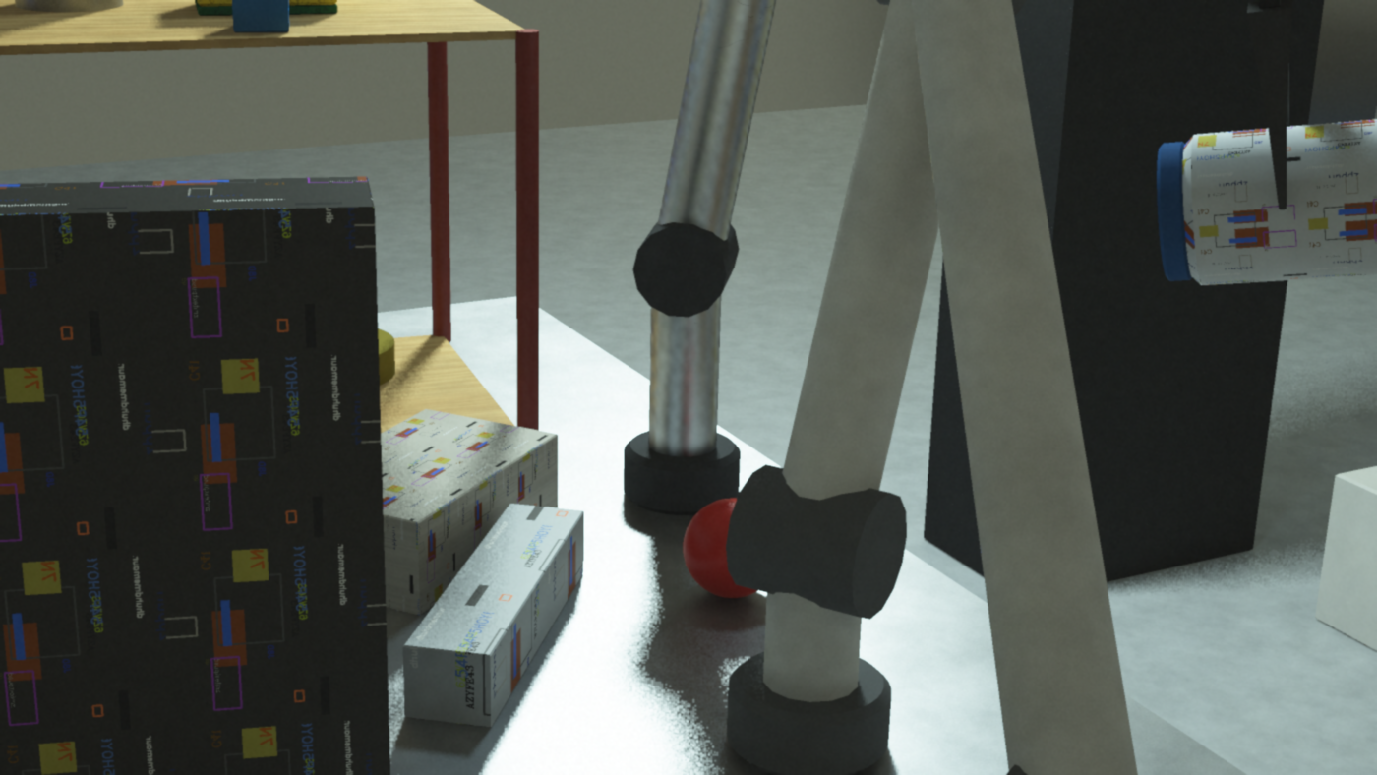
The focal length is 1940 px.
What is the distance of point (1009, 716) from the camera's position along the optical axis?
0.722 metres

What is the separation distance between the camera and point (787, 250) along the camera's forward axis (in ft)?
16.291

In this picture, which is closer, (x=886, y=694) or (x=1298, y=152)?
(x=886, y=694)

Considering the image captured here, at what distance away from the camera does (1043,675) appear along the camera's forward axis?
71.6 cm

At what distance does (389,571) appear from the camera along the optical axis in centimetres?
108.1

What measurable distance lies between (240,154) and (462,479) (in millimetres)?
4959

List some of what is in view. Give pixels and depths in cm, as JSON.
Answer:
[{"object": "box", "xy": [494, 617], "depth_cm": 99.0}]

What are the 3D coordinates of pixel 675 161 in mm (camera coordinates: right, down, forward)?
(-8, -137, 1176)

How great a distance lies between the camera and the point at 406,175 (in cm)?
566.3

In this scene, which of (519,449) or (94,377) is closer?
(94,377)

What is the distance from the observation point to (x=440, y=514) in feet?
3.553

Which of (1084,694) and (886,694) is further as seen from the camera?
(886,694)

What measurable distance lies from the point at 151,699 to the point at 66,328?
16.8 cm

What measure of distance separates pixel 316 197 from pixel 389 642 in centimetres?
33.4

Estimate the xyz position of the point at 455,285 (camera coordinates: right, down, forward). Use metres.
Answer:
(-0.548, -0.240, 4.581)

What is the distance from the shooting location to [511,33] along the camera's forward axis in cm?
123.6

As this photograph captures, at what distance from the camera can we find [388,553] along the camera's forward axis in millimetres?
1077

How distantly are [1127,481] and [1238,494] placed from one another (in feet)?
0.803
